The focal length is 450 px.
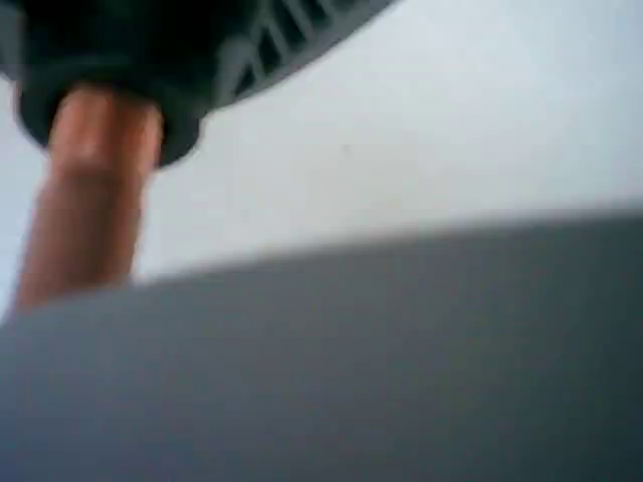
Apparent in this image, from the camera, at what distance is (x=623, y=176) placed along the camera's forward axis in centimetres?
29.2

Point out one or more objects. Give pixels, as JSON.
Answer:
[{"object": "dark rounded collar", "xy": [181, 137]}]

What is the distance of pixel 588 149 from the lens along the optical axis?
30.9cm

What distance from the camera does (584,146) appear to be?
31.2 cm

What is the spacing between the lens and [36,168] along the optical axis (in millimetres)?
317

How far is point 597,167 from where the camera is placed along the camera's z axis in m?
0.30

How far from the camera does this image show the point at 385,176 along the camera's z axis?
0.30 metres
